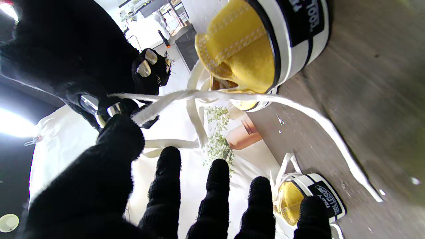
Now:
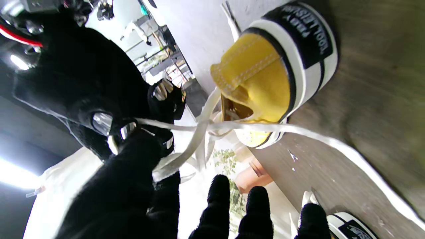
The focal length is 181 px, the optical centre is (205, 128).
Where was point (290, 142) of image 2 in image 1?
[279, 108]
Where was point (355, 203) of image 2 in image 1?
[326, 168]
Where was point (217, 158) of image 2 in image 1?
[210, 115]
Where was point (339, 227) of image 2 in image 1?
[308, 186]
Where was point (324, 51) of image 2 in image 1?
[314, 29]
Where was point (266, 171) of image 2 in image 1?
[257, 129]
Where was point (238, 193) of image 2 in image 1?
[228, 148]
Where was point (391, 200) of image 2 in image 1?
[352, 170]
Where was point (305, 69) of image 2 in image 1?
[292, 48]
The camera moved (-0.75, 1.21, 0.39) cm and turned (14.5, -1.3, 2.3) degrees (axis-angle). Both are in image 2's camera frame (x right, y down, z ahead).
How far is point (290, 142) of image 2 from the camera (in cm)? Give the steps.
Match in image 1: (279, 108)
Lens distortion: small
Without the rotation = (279, 108) rotated by (-14.5, 1.3, -2.3) degrees = (284, 151)
Disparity in y = 151 - 142 = 9 px, too small to triangulate
Depth ~ 25.0 cm
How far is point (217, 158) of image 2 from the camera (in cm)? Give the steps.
Match in image 1: (210, 115)
Lens distortion: small
Without the rotation = (210, 115) rotated by (-14.5, 1.3, -2.3) degrees = (215, 161)
Disparity in y = 161 - 158 = 3 px, too small to triangulate
Depth ~ 67.1 cm
